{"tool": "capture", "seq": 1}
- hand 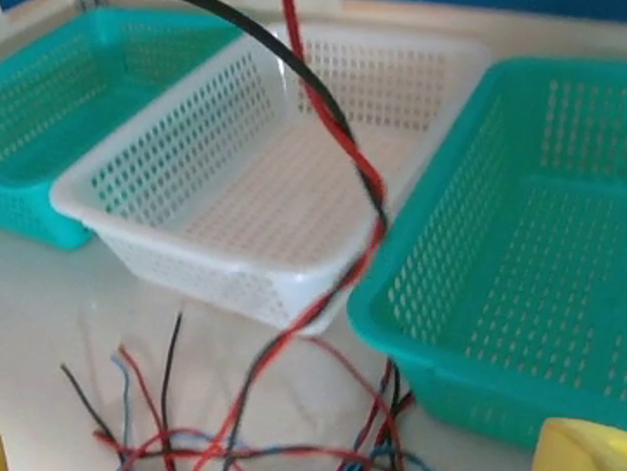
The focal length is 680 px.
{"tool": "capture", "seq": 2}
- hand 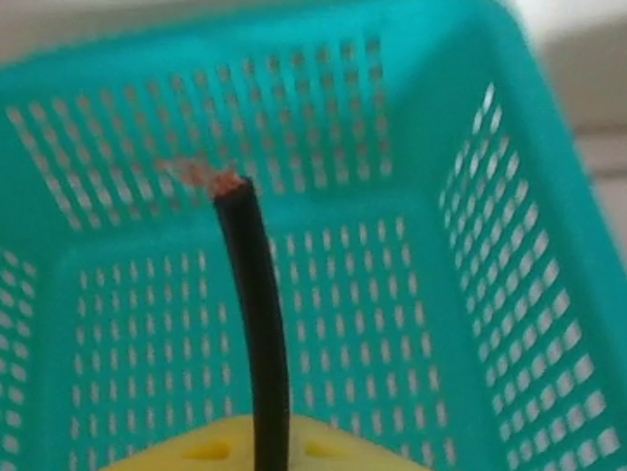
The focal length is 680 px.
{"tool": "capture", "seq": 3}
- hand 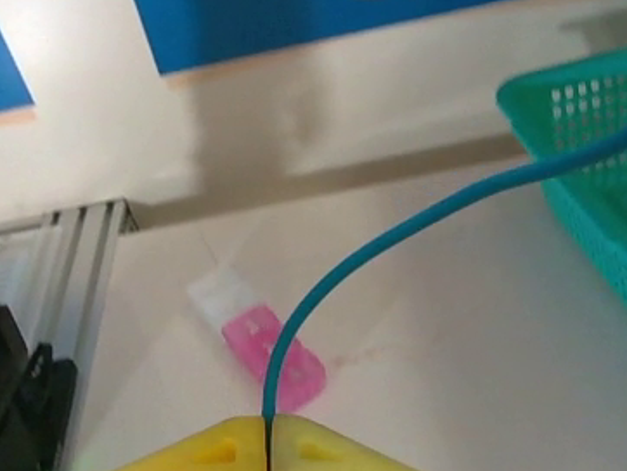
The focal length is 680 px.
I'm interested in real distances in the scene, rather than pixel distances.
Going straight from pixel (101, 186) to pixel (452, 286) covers 370mm.
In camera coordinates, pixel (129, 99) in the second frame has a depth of 288mm.
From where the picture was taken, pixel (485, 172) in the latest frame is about 635mm away.
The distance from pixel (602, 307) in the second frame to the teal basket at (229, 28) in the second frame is 173mm.
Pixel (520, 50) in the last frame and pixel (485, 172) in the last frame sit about 117mm from each other.
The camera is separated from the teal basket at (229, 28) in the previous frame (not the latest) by 274mm.
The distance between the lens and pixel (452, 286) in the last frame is 532mm.
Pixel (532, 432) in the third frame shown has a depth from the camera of 430mm.
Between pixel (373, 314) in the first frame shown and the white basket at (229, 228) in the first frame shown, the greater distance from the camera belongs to the white basket at (229, 228) in the first frame shown.
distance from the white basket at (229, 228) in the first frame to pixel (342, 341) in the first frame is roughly 174mm
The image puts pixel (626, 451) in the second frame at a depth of 191mm.
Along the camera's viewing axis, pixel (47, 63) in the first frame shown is 796mm out.
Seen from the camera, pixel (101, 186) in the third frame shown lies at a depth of 686mm.
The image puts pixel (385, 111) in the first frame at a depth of 705mm.
